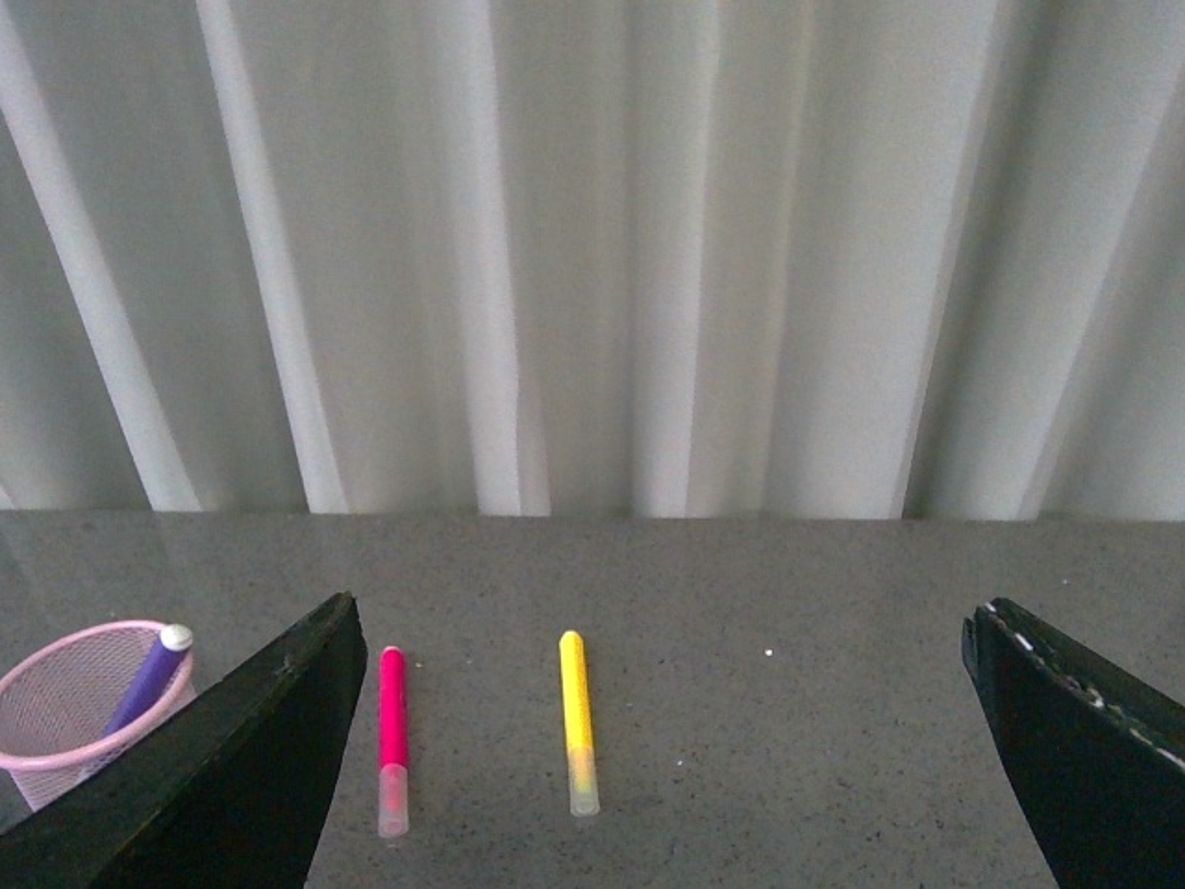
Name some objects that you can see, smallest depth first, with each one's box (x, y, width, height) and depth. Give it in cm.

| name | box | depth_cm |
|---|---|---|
| purple marker | [102, 624, 91, 113] | 36.6 |
| pink basket | [0, 620, 194, 191] | 38.8 |
| pink marker | [378, 646, 31, 193] | 39.2 |
| yellow marker | [559, 632, 41, 185] | 44.2 |

